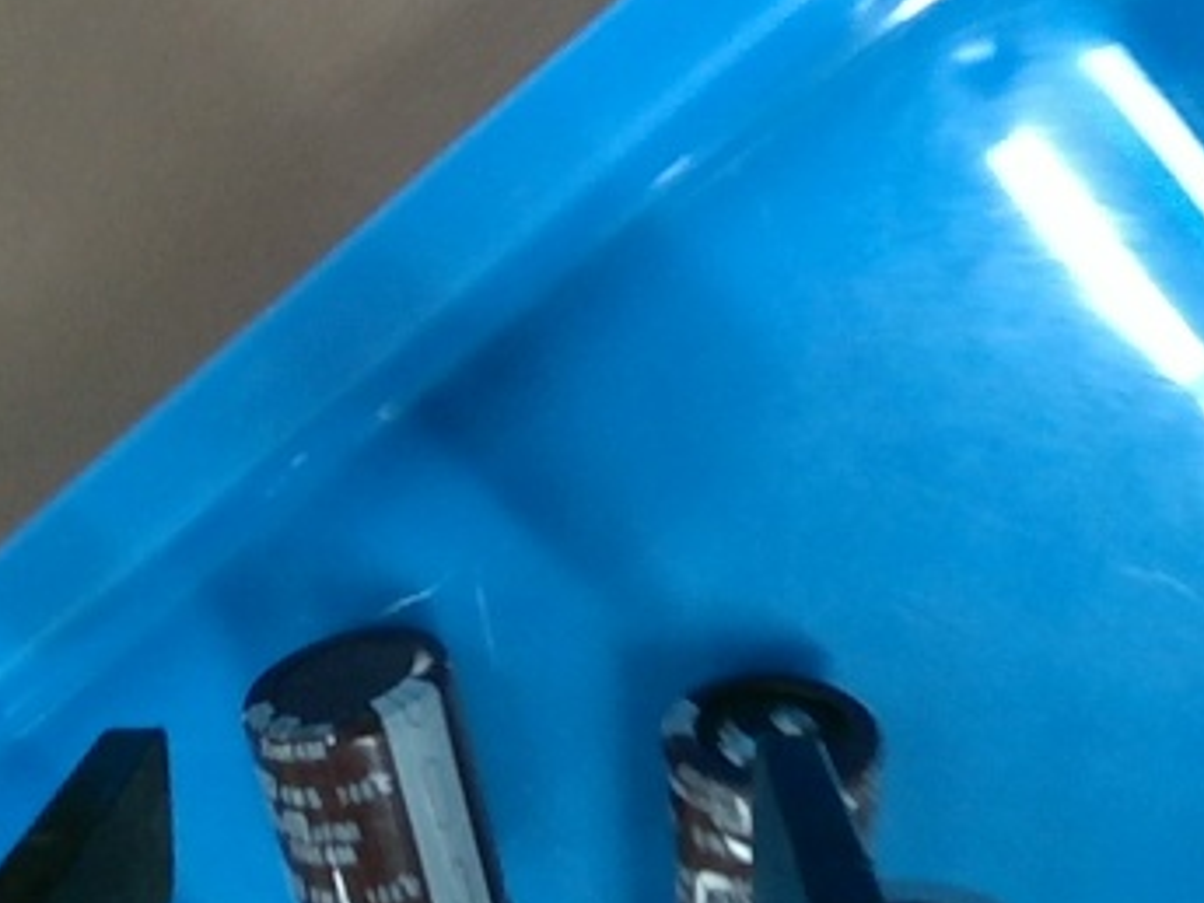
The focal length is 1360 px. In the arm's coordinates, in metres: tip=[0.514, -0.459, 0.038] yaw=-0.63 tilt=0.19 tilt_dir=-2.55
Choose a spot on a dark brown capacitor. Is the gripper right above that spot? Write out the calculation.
Dark brown capacitor: pixel (348, 726)
Where the gripper would land: (493, 659)
Gap right in the picture ≈ -0.018 m
Gap up in the picture ≈ 0.002 m
Picture right, in the arm's axes = (cos(yaw), sin(yaw)) = (cos(-0.63), sin(-0.63)) = (0.808, -0.589)
Picture up, in the arm's axes = (-sin(yaw), cos(yaw)) = (0.589, 0.808)
Move = gap right × picture right + gap up × picture up = -0.018 × (0.808, -0.589) + 0.002 × (0.589, 0.808) = (-0.013, 0.012) m
Target = tip + move = (0.514, -0.459) + (-0.013, 0.012) = (0.501, -0.447) m
Distance to move = √((-0.013)² + 0.012²) = 0.018 m
Lined up (within 0.02 m)? 0.018 < 0.02, so yes
